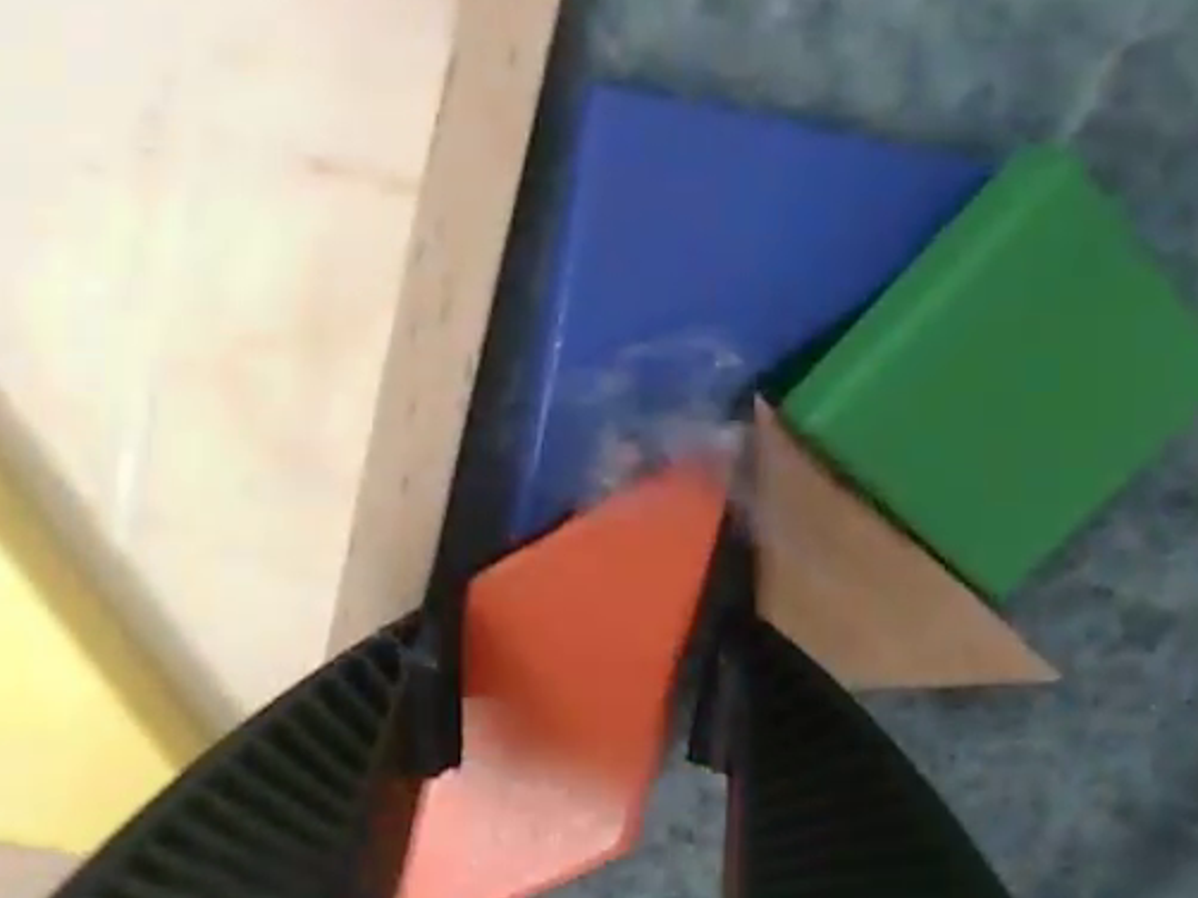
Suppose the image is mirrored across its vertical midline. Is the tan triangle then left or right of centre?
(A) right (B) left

B

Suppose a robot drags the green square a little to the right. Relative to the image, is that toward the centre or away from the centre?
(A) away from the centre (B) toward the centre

A

